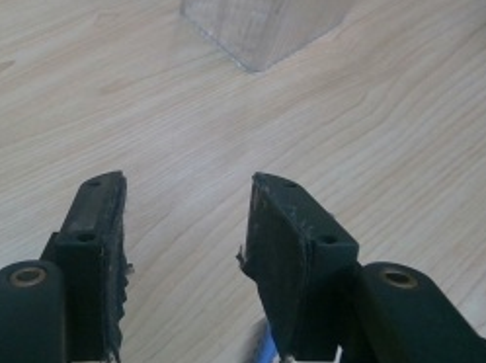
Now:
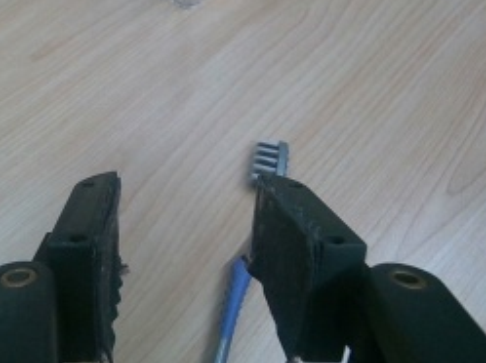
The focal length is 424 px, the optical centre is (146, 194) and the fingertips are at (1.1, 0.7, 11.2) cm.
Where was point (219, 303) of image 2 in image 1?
[247, 360]
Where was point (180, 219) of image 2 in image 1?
[219, 268]
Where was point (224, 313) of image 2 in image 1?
out of view
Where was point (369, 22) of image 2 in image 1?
[423, 116]
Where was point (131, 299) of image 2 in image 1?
[159, 339]
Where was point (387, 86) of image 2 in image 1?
[435, 179]
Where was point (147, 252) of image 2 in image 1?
[182, 295]
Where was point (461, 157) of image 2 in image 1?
out of view
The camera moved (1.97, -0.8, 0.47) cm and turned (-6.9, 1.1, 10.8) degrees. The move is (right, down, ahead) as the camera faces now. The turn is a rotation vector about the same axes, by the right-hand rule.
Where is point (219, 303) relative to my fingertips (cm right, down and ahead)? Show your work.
Same point in image 1: (247, 360)
Lens distortion: small
Corrected for the turn = (247, 360) rotated by (6.9, -1.1, -10.8) degrees = (258, 283)
Disparity in x = 258 - 219 = 39 px
Pixels from centre = 258 - 146 = 112 px
Depth = (focal length * move right - pixels from centre * move ahead) / disparity = (424 * 1.97 - 112 * 0.47) / 39 = (835.28 - 52.64) / 39 = 782.64 / 39 = 20.1 cm
Right of the camera = (x - centre x) * depth / focal length = (219 - 146) * 20.1 / 424 = 3.5 cm
Down from the camera = (y - centre y) * depth / focal length = (303 - 194) * 20.1 / 424 = 5.2 cm
From the fingertips = (right, down, depth) - fingertips = (3.5, 5.2, 20.1) - (1.1, 0.7, 11.2) = (2.4, 4.5, 8.9) cm
Would the fingertips close on that exact spot? no
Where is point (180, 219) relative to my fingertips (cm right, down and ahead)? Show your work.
Same point in image 1: (219, 268)
Lens distortion: small
Corrected for the turn = (219, 268) rotated by (6.9, -1.1, -10.8) degrees = (217, 202)
Disparity in x = 217 - 180 = 37 px
Pixels from centre = 217 - 146 = 71 px
Depth = (focal length * move right - pixels from centre * move ahead) / disparity = (424 * 1.97 - 71 * 0.47) / 37 = (835.28 - 33.37) / 37 = 801.91 / 37 = 21.7 cm
Right of the camera = (x - centre x) * depth / focal length = (180 - 146) * 21.7 / 424 = 1.7 cm
Down from the camera = (y - centre y) * depth / focal length = (219 - 194) * 21.7 / 424 = 1.3 cm
From the fingertips = (right, down, depth) - fingertips = (1.7, 1.3, 21.7) - (1.1, 0.7, 11.2) = (0.6, 0.6, 10.5) cm
Would the fingertips close on that exact spot? no
